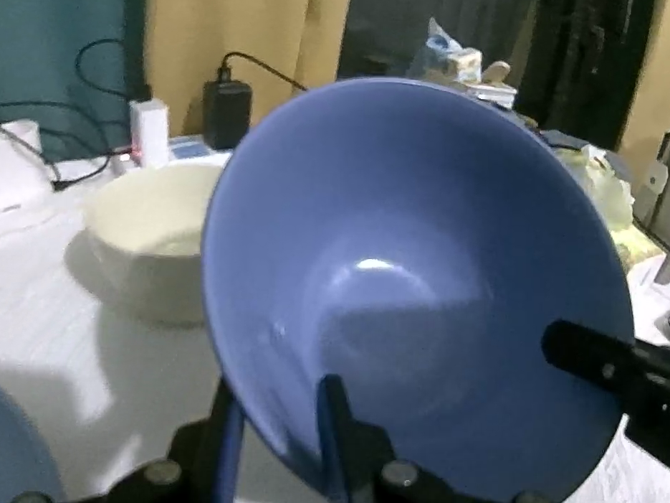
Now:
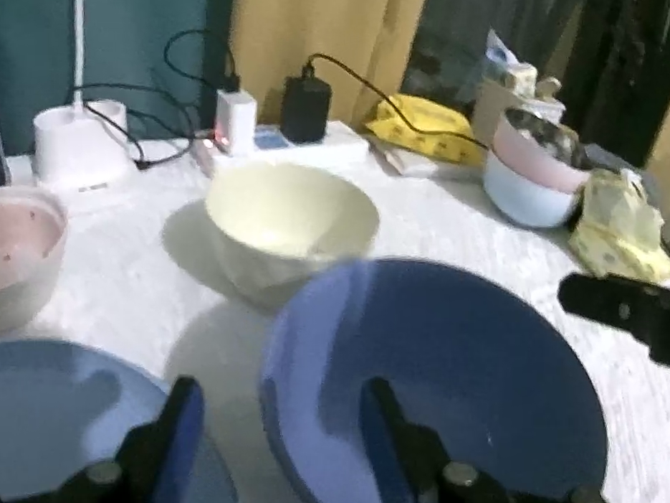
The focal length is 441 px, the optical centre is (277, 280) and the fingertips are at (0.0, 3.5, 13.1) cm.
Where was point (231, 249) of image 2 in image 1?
[110, 257]
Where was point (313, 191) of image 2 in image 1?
[204, 191]
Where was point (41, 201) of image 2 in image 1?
out of view
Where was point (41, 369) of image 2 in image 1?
out of view
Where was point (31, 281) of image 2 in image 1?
out of view
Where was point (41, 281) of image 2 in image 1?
out of view
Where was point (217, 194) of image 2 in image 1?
[102, 202]
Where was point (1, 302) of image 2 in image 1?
out of view
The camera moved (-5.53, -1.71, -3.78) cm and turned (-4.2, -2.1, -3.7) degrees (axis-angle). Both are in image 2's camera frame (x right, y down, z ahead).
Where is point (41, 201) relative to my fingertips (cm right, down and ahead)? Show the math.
Match in image 1: out of view, so can't triangulate
Estimated depth ≈ 28.5 cm
Right of the camera ≈ -17.2 cm
Down from the camera ≈ -5.7 cm
From the fingertips = (right, down, depth) - fingertips = (-17.2, -5.7, 28.5) - (0.0, 3.5, 13.1) = (-17.2, -9.2, 15.4) cm
Would the fingertips close on that exact spot? no
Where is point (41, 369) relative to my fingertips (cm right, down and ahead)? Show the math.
Match in image 1: out of view, so can't triangulate
Estimated depth ≈ 21.0 cm
Right of the camera ≈ -12.7 cm
Down from the camera ≈ 4.8 cm
From the fingertips = (right, down, depth) - fingertips = (-12.7, 4.8, 21.0) - (0.0, 3.5, 13.1) = (-12.7, 1.3, 7.9) cm
Would the fingertips close on that exact spot? no
